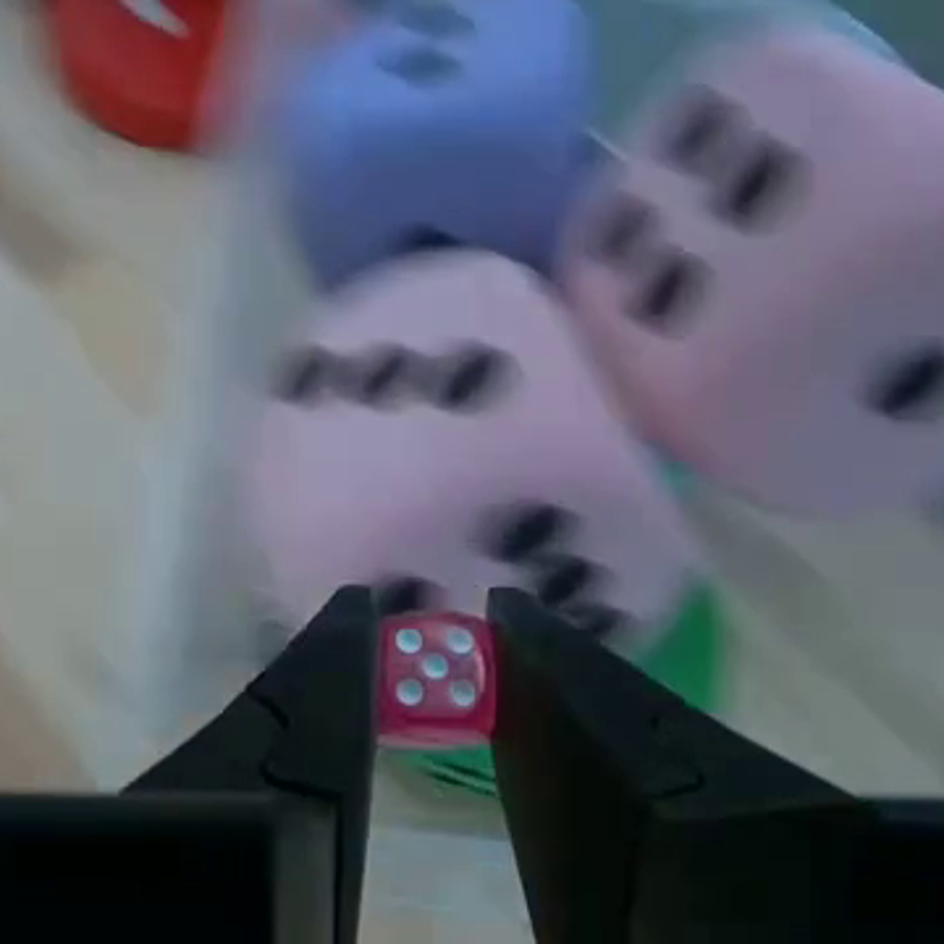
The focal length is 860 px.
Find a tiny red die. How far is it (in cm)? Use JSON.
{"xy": [433, 680], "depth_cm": 10.1}
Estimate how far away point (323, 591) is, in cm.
17.0
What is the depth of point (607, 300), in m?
0.201
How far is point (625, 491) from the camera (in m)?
0.158
